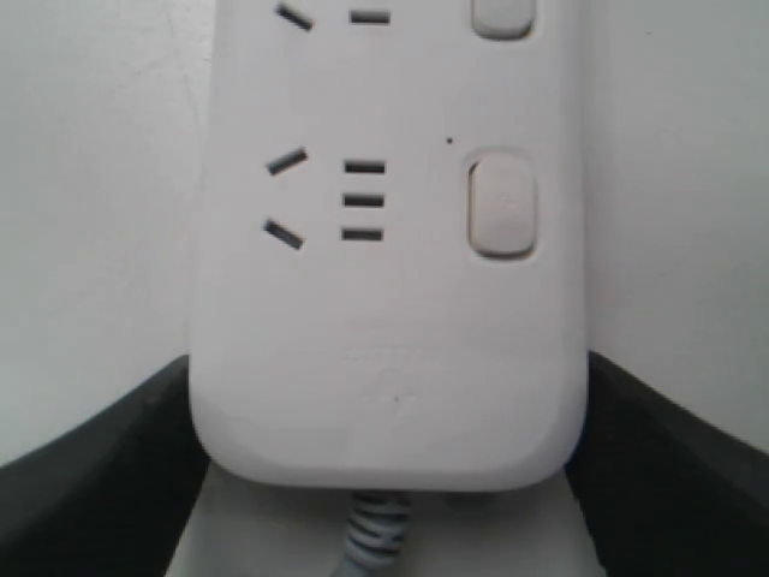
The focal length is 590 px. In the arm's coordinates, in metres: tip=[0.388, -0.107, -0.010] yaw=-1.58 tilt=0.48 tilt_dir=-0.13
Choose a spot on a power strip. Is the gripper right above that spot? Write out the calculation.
Power strip: at (386, 301)
Where the gripper would land: (390, 419)
Error right in the picture ≈ -0.002 m
Error up in the picture ≈ 0.023 m
Picture right, in the arm's axes = (cos(yaw), sin(yaw)) = (cos(-1.58), sin(-1.58)) = (-0.009, -1.000)
Picture up, in the arm's axes = (-sin(yaw), cos(yaw)) = (1.000, -0.009)
Move = error right × picture right + error up × picture up = -0.002 × (-0.009, -1.000) + 0.023 × (1.000, -0.009) = (0.023, 0.002) m
New position = tip + move = (0.388, -0.107) + (0.023, 0.002) = (0.411, -0.105) m
Length of the move = √(0.023² + 0.002²) = 0.023 m
Lined up (within 0.02 m)? 0.023 ≥ 0.02, so no
